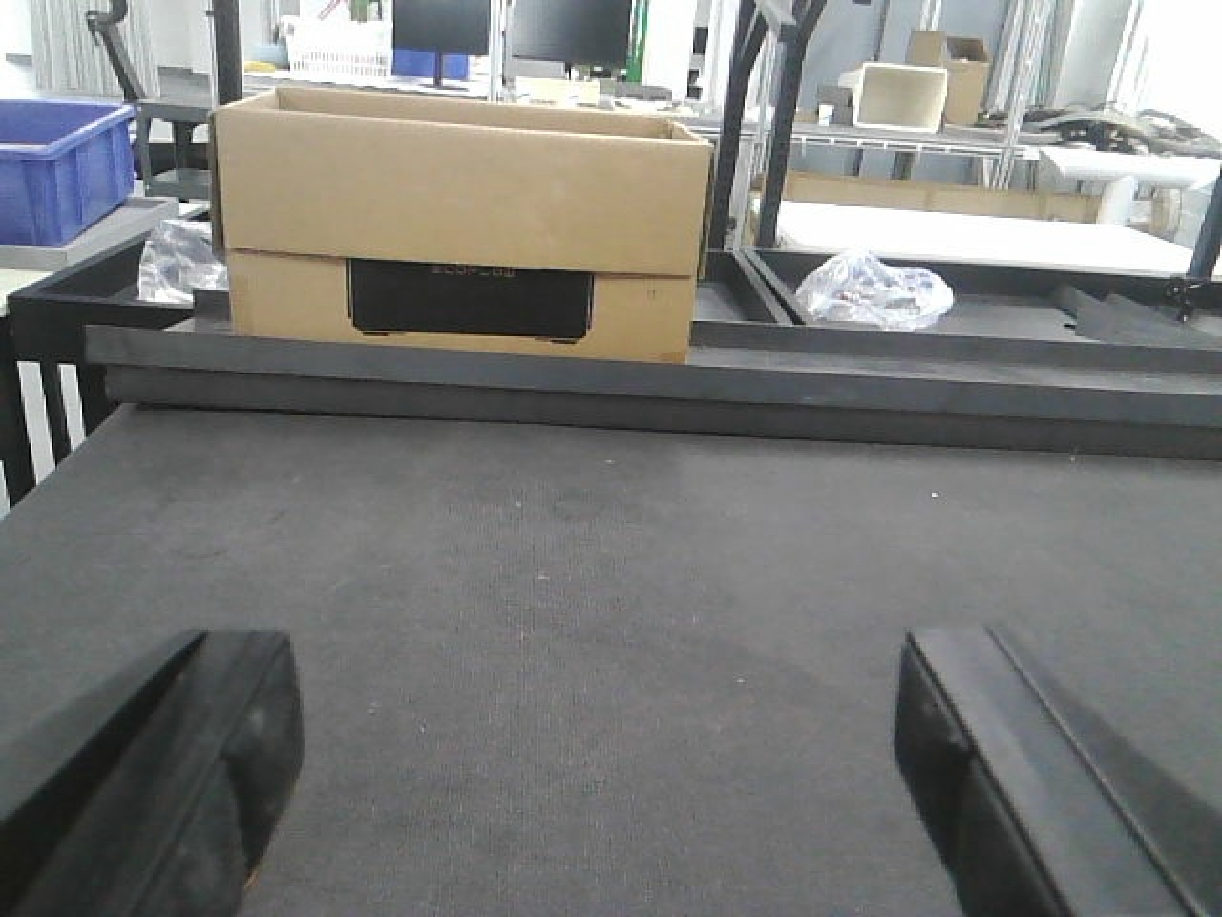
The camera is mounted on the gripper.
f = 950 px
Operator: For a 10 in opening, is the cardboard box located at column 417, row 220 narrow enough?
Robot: nope
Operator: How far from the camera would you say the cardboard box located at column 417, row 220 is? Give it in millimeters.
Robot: 886
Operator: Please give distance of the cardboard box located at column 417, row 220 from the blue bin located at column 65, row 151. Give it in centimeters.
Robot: 86.9
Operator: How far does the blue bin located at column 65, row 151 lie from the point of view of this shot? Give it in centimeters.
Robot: 143.9
